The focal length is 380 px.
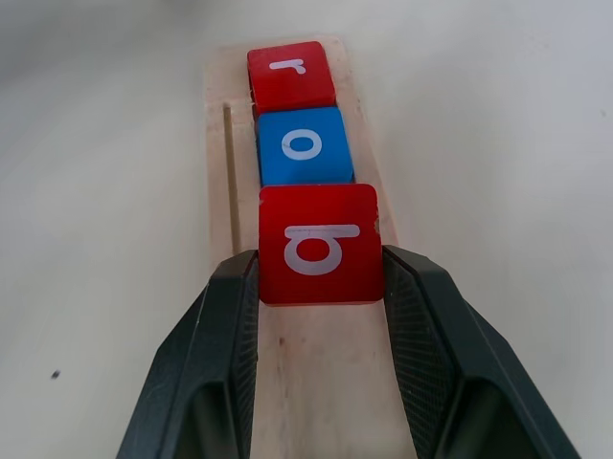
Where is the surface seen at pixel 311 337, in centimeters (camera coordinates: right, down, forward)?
(0.3, 3.1, 10.8)

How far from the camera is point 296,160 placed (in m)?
0.121

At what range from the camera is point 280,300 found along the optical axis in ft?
0.313

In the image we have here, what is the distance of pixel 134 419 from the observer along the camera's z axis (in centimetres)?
5.4

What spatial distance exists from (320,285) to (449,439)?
0.043 meters

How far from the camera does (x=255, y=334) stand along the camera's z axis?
0.084 metres

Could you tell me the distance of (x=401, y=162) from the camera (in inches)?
5.54

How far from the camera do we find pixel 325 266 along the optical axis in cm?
9.6

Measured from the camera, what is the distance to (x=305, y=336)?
108mm

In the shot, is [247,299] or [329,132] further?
[329,132]

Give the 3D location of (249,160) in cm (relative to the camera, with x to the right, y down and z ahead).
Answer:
(-1.8, -2.4, 13.2)

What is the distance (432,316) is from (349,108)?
10.3 centimetres

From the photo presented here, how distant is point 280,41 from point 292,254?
0.116 meters

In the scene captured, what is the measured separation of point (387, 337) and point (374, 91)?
0.101 meters

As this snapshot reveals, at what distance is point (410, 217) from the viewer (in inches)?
5.21

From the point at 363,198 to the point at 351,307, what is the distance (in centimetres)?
3.2

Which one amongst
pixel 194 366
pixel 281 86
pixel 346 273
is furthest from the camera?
pixel 281 86

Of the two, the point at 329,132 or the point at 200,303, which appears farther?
the point at 329,132

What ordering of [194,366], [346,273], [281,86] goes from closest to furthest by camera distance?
[194,366], [346,273], [281,86]

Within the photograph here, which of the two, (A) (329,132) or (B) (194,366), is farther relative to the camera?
(A) (329,132)

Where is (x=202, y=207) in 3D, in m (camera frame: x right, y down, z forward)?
(-0.036, -0.008, 0.138)

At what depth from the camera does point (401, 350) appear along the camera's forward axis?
83mm
